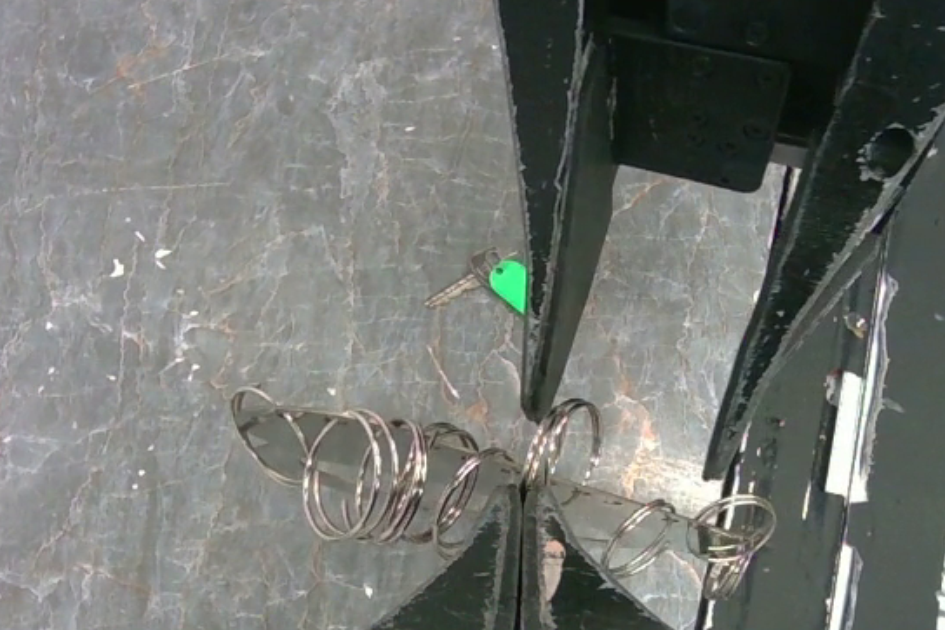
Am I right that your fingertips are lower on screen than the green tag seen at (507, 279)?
Yes
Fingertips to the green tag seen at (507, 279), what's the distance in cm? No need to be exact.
Approx. 28 cm
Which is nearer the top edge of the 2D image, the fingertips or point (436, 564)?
The fingertips
